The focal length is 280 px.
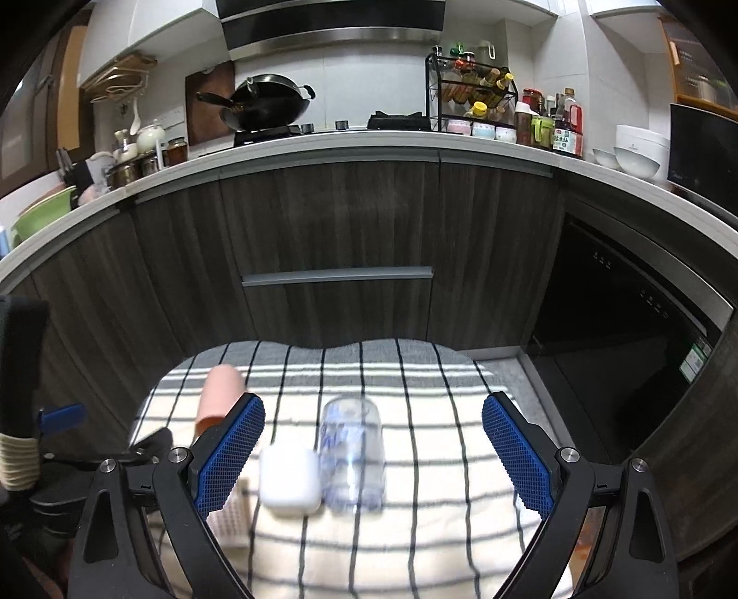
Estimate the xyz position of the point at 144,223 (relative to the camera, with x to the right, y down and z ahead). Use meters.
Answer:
(-0.738, -0.301, 0.657)

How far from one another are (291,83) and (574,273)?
1.04 metres

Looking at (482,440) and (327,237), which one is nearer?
(482,440)

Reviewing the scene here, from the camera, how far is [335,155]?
0.62 meters

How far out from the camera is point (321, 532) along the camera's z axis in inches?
9.10

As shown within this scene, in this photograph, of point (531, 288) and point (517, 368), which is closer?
point (531, 288)

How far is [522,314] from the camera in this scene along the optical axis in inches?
36.45

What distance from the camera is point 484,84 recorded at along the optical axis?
0.75 meters

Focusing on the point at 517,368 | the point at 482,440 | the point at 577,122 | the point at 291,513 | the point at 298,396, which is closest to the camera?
the point at 291,513

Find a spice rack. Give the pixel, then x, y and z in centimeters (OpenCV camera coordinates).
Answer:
(475, 101), at (41.0, -86.5, 84.7)

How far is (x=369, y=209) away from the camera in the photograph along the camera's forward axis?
28.03 inches

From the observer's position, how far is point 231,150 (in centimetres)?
56.3

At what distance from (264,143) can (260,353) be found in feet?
1.65

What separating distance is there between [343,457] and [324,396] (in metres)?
0.15

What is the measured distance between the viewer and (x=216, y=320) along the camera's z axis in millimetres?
893

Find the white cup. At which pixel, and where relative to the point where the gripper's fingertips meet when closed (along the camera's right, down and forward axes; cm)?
[289, 479], offset (-8.0, 11.9, 10.1)

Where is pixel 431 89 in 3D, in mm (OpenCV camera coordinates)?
(246, -963, 903)

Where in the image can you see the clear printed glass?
[352,456]

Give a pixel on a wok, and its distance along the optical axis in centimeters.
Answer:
(265,108), 66.4 centimeters

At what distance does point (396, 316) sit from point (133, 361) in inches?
35.62

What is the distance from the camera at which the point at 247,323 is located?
907 millimetres
